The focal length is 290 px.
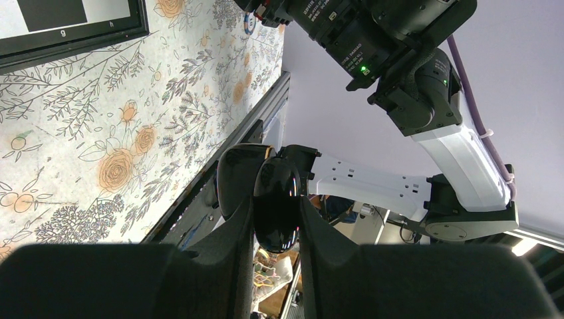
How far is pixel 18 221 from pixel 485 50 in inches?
30.37

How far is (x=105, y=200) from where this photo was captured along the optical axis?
0.845 feet

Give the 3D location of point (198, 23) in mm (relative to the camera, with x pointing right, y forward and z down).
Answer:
(-95, 317, -155)

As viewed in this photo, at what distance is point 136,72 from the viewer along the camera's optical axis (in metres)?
0.250

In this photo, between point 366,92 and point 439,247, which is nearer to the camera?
point 439,247

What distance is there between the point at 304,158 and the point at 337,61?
242 millimetres

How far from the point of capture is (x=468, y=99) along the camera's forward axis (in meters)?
0.319

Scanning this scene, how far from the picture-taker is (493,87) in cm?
62.8

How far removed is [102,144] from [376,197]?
0.385 meters

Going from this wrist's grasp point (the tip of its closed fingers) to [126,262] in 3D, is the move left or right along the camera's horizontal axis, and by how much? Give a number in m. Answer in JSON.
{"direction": "left", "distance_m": 0.016}

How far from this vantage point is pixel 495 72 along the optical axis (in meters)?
0.609

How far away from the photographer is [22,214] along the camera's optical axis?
0.190 metres

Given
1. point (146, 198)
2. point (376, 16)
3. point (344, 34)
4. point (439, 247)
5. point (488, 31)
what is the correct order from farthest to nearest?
1. point (488, 31)
2. point (146, 198)
3. point (344, 34)
4. point (376, 16)
5. point (439, 247)

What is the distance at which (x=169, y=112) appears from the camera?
0.311m

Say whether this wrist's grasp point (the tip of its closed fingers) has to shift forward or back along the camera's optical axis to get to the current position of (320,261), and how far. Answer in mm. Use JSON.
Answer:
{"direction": "back", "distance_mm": 78}

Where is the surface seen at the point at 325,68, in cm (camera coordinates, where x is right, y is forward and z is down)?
(10.8, 72.9, -24.0)

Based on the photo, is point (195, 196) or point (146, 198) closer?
point (146, 198)

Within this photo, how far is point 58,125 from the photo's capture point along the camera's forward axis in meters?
0.196

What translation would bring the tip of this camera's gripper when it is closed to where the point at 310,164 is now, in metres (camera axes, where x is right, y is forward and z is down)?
(0.049, 0.352, -0.015)

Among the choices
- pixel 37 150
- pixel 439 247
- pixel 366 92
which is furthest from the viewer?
pixel 366 92

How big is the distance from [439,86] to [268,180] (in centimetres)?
22.7

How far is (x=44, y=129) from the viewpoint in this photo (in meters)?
0.188

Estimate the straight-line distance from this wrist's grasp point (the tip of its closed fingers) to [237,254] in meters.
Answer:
0.073

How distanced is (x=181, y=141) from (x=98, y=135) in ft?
0.402

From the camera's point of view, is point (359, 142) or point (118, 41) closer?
point (118, 41)

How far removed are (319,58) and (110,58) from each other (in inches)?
22.65

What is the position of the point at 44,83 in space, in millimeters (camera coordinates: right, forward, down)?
(-152, 180, -50)
